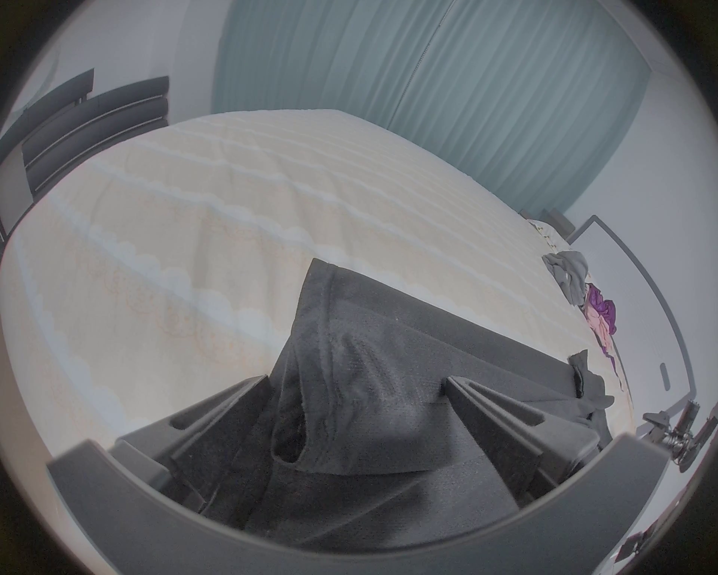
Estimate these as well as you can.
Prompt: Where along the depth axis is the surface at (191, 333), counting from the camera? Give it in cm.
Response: ~7.9cm

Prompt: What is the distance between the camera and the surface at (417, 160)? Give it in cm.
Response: ~55.2cm

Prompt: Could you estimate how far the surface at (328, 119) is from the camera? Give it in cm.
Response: ~57.3cm

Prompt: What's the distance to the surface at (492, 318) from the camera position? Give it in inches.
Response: ~7.2in

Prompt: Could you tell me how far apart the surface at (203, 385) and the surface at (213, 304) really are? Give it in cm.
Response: ~4.4cm

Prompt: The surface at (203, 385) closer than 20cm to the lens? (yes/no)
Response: Yes

